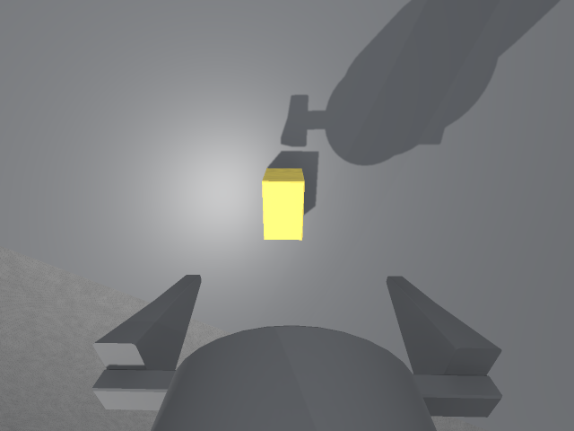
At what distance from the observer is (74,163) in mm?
224

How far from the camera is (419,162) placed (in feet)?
0.728

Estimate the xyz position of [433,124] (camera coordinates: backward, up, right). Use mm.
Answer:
(-208, 79, 127)

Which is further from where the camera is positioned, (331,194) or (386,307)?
(386,307)

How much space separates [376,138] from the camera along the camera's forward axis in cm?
21.4

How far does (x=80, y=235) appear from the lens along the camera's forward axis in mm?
256

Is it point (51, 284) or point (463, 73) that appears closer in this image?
point (463, 73)

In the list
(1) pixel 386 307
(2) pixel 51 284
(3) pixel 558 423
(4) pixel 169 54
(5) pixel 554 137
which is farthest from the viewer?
(2) pixel 51 284

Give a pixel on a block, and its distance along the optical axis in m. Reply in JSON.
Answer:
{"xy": [282, 203], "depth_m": 0.191}

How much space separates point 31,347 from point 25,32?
2.256 metres

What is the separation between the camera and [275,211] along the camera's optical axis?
0.194 metres

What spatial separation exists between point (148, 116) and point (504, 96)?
0.299 meters

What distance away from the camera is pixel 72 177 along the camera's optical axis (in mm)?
230

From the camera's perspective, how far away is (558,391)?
1.174ft

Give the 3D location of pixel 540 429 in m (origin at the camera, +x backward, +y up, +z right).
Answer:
(-0.400, -0.355, 0.420)

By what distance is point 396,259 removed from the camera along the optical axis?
265 mm

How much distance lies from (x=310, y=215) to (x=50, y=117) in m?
0.246

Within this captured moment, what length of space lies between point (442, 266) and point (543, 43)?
20.7 cm
